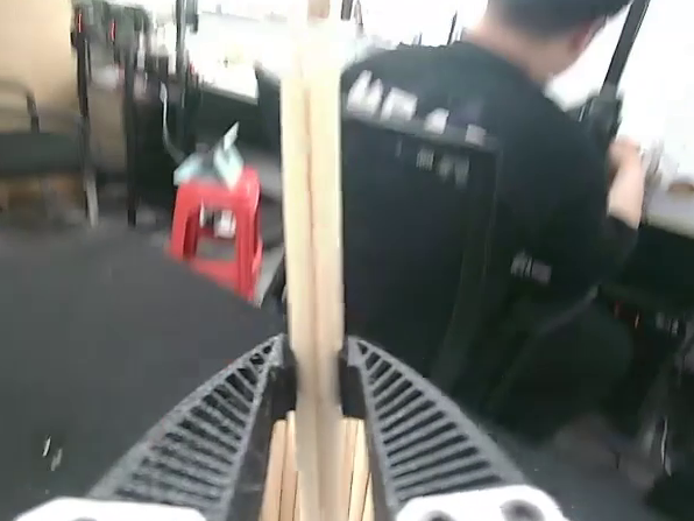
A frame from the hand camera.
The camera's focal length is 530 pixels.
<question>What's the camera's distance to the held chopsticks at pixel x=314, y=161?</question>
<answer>11.6 centimeters</answer>
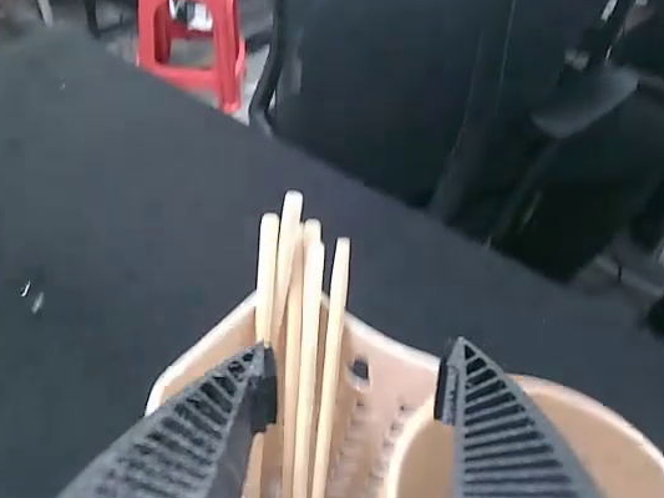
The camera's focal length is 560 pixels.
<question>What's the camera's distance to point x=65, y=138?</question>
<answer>46.8 centimeters</answer>
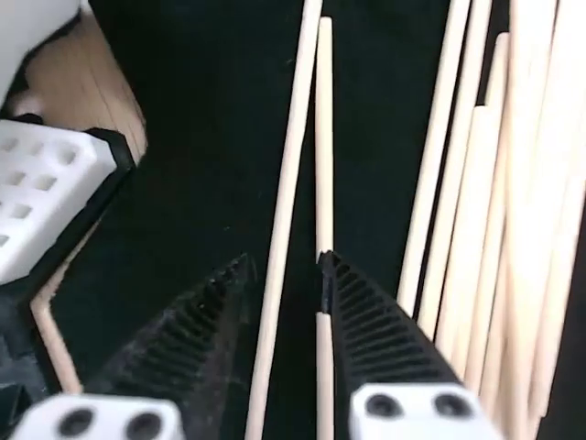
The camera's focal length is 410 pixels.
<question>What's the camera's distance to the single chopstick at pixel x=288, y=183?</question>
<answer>13.9 centimeters</answer>
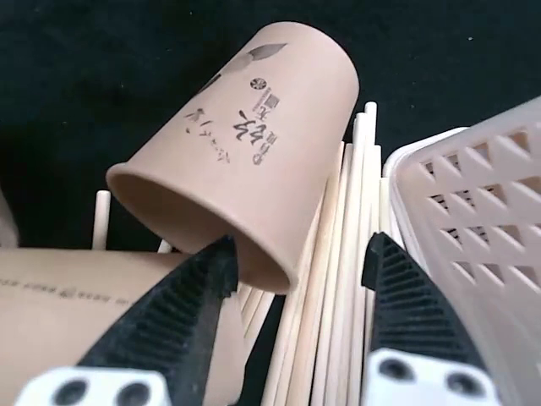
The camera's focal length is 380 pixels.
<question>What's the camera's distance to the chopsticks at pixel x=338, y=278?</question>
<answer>19.0 centimeters</answer>
